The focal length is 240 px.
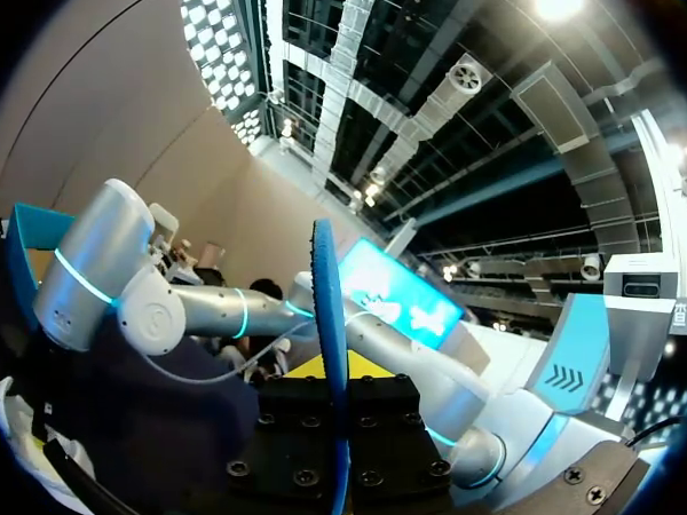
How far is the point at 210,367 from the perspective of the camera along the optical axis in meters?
0.74

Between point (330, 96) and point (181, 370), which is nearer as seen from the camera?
point (181, 370)

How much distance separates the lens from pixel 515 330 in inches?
297.71

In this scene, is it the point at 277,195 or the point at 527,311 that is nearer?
the point at 277,195

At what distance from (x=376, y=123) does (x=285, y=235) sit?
5.75 meters

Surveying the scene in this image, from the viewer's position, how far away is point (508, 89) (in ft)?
10.67

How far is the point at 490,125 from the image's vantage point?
4.37m

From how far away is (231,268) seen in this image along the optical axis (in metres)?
2.18

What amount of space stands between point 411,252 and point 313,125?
6.63 m

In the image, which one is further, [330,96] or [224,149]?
[330,96]

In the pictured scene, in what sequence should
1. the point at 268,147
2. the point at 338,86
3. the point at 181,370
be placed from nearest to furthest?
the point at 181,370 < the point at 338,86 < the point at 268,147

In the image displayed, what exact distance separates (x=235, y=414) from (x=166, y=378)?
257 mm

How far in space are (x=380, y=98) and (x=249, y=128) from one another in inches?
229.98

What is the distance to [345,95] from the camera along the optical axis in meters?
5.32

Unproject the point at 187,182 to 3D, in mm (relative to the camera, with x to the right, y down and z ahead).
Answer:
(-1612, -777, 2041)

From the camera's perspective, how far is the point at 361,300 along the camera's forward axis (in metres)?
1.87

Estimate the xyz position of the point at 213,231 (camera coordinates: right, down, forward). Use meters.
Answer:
(-1.341, -0.267, 2.241)

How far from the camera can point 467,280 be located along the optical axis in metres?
9.40

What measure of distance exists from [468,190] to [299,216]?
5905 millimetres

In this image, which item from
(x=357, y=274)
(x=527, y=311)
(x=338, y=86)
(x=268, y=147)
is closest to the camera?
(x=357, y=274)

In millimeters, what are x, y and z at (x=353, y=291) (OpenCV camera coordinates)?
(77, 267, 1903)

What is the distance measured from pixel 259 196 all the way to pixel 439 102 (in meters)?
4.36

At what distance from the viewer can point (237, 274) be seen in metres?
2.17
